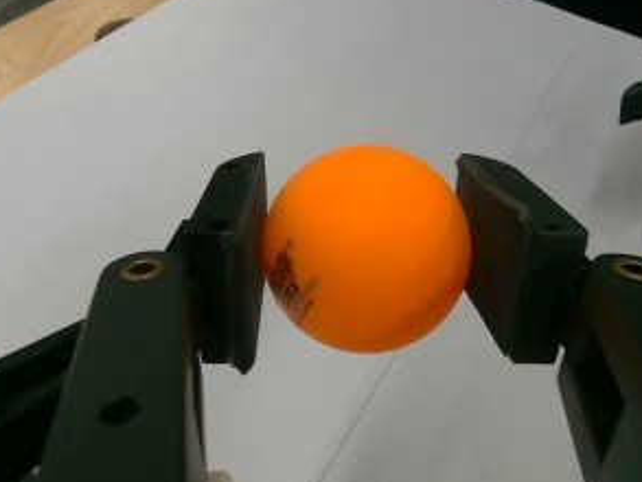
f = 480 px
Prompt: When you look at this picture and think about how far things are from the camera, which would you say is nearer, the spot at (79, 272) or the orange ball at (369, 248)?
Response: orange ball at (369, 248)

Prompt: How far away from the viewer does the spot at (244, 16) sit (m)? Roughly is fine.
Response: 0.38

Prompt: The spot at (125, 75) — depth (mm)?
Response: 333

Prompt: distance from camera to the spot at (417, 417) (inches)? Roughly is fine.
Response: 9

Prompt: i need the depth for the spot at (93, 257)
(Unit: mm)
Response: 251

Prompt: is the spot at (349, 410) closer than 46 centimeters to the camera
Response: Yes

